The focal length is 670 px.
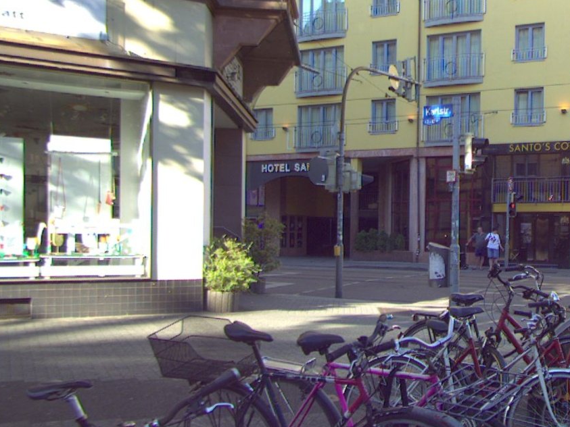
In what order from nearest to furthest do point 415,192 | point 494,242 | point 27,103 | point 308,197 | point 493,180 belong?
point 27,103 < point 494,242 < point 493,180 < point 415,192 < point 308,197

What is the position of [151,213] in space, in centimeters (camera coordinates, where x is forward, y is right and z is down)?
(992, -183, 1)

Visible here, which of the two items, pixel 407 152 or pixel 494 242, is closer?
pixel 494 242

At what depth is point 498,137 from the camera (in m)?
28.8

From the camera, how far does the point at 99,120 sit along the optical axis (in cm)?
1344

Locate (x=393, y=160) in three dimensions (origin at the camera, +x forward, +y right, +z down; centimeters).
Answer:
(3409, 559, -262)

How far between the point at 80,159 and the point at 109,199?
70 cm

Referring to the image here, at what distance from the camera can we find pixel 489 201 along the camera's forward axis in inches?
1138

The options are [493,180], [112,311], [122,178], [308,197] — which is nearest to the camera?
[112,311]

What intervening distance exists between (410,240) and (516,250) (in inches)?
214

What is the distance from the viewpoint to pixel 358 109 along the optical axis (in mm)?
32731

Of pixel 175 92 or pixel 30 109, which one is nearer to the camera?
pixel 175 92

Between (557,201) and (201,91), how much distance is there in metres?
20.8

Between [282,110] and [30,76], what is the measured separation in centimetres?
2477

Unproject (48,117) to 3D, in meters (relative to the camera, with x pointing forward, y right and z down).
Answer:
(14.65, -4.67, -1.85)

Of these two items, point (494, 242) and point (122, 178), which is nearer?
point (122, 178)

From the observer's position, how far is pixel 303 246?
40839 millimetres

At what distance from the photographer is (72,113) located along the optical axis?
14.1 metres

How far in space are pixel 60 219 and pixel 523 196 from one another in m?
22.3

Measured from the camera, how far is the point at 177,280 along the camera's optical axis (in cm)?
1006

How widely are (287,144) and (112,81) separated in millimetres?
24151

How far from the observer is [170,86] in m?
10.1

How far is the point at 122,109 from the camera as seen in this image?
1088 cm
